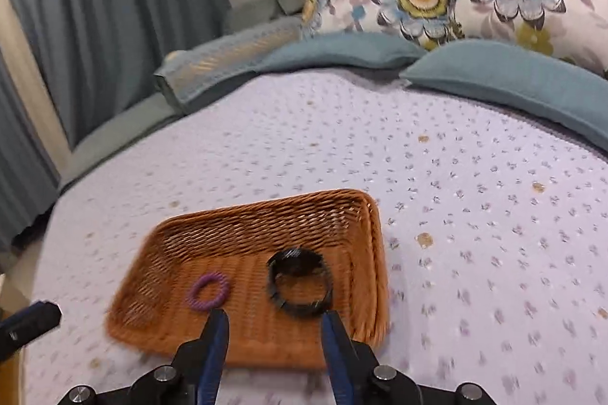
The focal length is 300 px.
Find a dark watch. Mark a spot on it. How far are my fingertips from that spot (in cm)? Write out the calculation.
Where the fingertips would meet: pixel (277, 323), depth ≈ 12.9 cm
Dark watch: pixel (296, 263), depth ≈ 28.4 cm
Ahead = object depth - fingertip depth = 28.4 - 12.9 = 15.5 cm
Right of the fingertips ≈ 2.0 cm
Down from the fingertips ≈ -1.6 cm
Distance = √(ahead² + right² + down²) = √(15.5² + 2.0² + (-1.6)²) = 15.7 cm
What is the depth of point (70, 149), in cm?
167.3
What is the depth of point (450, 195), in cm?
35.1
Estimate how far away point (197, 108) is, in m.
1.060
